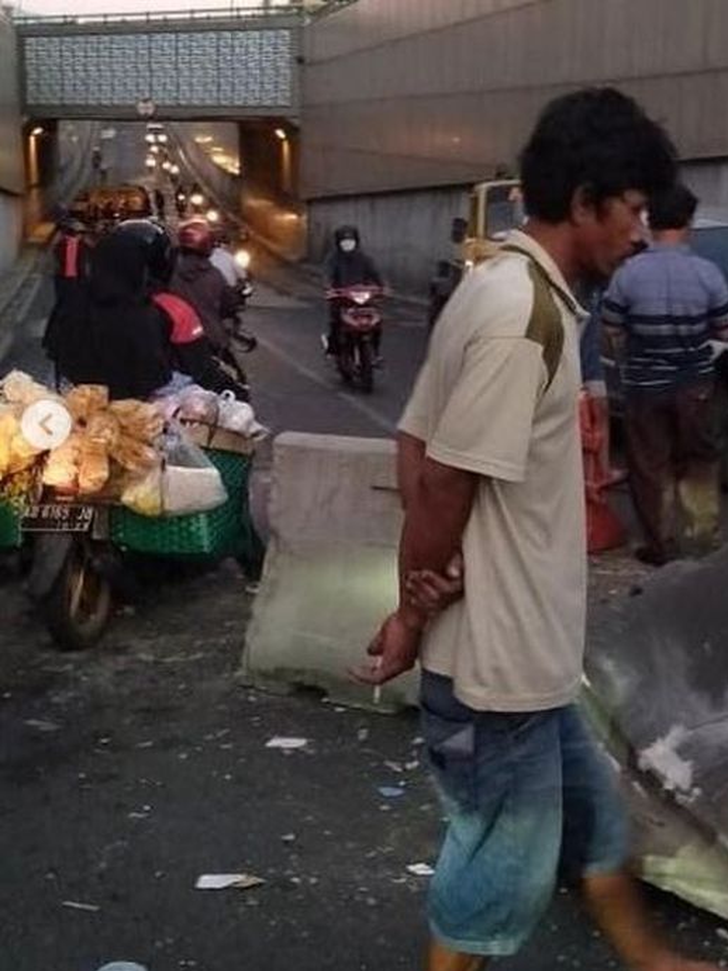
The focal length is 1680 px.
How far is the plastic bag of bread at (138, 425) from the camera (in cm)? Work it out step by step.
Edge pixels: (114, 420), (165, 420)
True size ≈ 19.5 cm
Size in pixels = 165 - 114 = 51 px
Distance from the camera = focal length * true size / size in pixels = 1680 * 19.5 / 51 = 642.4 cm
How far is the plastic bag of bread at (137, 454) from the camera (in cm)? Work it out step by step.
Edge pixels: (110, 454), (158, 454)
True size ≈ 18.3 cm
Size in pixels = 158 - 110 = 48 px
Distance from the camera = focal length * true size / size in pixels = 1680 * 18.3 / 48 = 640.5 cm
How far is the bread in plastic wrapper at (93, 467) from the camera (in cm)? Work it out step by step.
Edge pixels: (93, 439), (93, 495)
True size ≈ 21.5 cm
Size in pixels = 495 - 439 = 56 px
Distance from the camera = focal length * true size / size in pixels = 1680 * 21.5 / 56 = 645.0 cm
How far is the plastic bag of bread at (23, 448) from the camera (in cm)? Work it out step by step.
Edge pixels: (17, 425), (17, 472)
True size ≈ 17.7 cm
Size in pixels = 472 - 425 = 47 px
Distance from the camera = focal length * true size / size in pixels = 1680 * 17.7 / 47 = 632.7 cm
